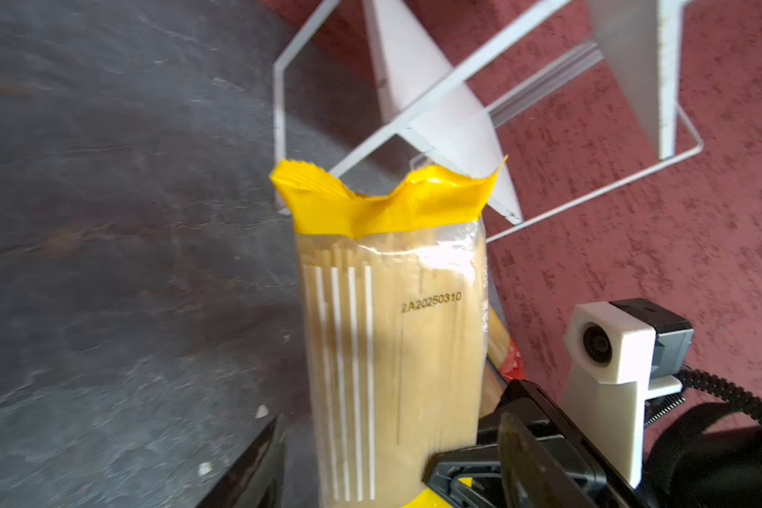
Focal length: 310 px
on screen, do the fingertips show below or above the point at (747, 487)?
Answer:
above
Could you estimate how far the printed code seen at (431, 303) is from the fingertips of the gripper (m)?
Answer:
0.046 metres
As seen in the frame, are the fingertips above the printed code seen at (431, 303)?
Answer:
no
